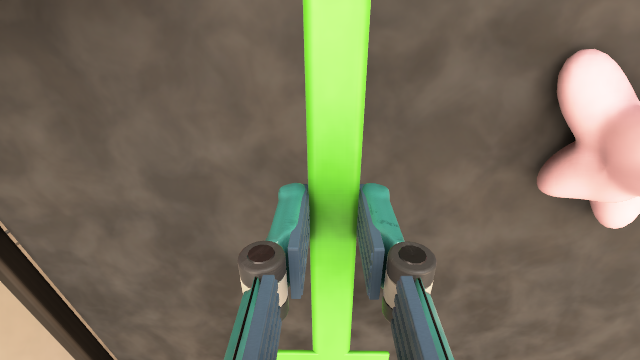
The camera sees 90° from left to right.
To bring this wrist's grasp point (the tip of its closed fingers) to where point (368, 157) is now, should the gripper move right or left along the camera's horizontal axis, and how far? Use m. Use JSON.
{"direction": "right", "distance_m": 0.029}

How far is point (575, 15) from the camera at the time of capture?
18.4 centimetres

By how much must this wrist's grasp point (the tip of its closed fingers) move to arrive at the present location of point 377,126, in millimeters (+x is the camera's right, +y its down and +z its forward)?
(33, -56, 83)

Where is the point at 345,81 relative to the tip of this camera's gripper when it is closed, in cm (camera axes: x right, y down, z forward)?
(0.3, -5.4, -2.3)

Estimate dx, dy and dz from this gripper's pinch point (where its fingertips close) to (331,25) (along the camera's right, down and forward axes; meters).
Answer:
(-0.002, -0.069, -0.032)

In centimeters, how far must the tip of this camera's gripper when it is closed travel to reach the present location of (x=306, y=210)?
1.5

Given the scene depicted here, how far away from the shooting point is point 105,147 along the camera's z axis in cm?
22.9

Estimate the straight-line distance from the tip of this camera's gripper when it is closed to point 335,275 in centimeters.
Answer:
3.5

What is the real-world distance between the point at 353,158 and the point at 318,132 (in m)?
0.017

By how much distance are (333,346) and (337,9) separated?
0.557 feet

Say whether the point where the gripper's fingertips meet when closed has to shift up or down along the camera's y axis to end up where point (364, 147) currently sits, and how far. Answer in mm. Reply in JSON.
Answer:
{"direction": "up", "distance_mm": 42}

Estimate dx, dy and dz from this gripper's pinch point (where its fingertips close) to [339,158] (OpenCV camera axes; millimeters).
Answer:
(2, -28, -9)

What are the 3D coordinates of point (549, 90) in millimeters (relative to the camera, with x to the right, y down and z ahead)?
(147, -57, 205)

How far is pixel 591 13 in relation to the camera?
18.4 cm

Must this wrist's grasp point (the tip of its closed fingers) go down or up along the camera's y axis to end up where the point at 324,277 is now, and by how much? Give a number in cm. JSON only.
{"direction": "down", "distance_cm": 2.9}

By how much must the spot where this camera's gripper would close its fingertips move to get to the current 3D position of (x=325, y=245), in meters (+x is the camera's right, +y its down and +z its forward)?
(-0.003, 0.011, 0.012)

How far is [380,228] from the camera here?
0.368ft

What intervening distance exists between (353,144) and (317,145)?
14mm

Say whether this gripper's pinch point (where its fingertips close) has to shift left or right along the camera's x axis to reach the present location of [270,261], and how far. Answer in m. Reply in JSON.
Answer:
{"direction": "left", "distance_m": 0.021}

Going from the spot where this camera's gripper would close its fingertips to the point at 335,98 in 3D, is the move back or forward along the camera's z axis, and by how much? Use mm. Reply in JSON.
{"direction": "back", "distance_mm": 20}
